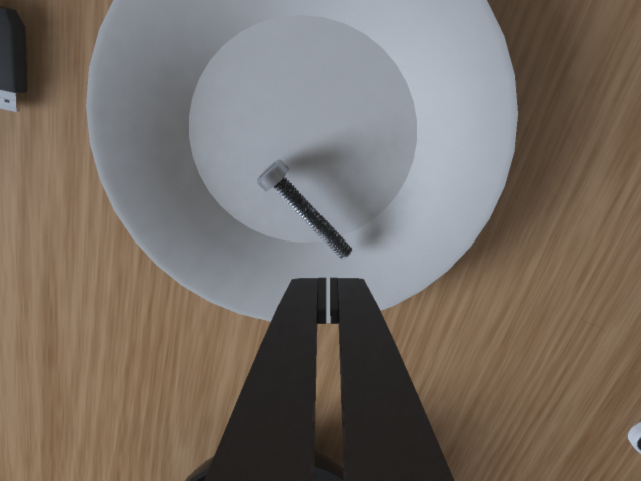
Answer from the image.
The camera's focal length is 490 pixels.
- jaw tip to the bolt distance (metres): 0.096
- shift to point the jaws at the plate at (318, 104) (metres): left: 0.004, up: 0.030
- hand lateral shift for the plug (metres): left: 0.133
- lateral correction for the spot at (476, 10) (metres): right: 0.057
